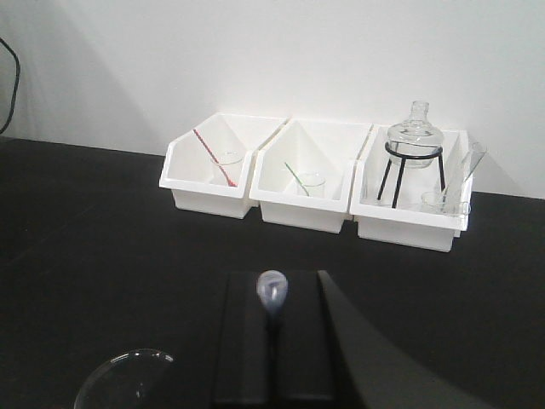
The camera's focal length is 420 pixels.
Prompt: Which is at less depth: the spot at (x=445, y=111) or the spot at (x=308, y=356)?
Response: The spot at (x=308, y=356)

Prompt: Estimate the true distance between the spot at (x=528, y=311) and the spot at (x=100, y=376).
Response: 451 mm

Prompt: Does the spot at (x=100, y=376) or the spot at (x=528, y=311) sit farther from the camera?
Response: The spot at (x=528, y=311)

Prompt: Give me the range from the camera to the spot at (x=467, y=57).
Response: 657 mm

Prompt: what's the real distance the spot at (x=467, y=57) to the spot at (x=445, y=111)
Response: 89 mm

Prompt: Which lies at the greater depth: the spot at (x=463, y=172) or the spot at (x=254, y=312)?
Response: The spot at (x=463, y=172)

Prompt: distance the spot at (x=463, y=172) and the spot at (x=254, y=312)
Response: 541 mm

